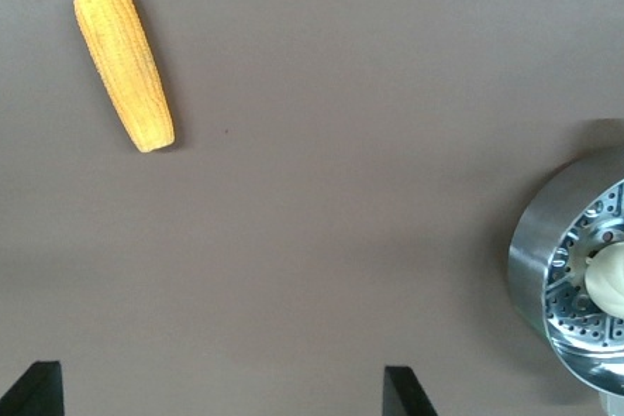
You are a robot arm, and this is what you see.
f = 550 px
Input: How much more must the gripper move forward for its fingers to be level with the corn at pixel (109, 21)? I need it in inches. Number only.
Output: 13.0
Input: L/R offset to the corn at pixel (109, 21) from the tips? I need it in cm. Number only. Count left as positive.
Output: 12.1
